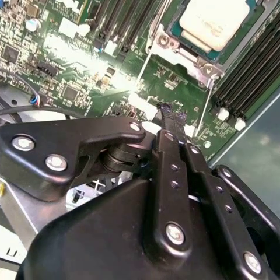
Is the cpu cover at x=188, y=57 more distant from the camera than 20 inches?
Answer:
No.
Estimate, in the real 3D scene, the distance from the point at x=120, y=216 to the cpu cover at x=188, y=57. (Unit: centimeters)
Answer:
16.0 centimeters.
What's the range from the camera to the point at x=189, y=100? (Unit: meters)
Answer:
0.220 meters.
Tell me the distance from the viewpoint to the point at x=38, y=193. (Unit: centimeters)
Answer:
6.9 centimeters.
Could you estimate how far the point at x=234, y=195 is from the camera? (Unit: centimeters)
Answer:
10.8 centimeters.
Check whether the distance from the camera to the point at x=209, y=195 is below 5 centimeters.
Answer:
No.
